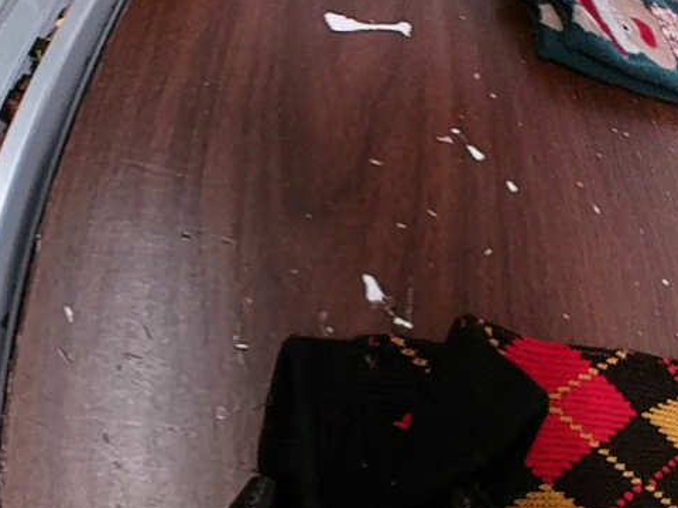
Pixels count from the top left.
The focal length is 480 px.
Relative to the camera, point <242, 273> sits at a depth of 4.7 in.
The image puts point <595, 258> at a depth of 5.2 in.
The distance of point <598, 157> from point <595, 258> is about 1.7 in.
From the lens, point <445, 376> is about 4.0 in away.
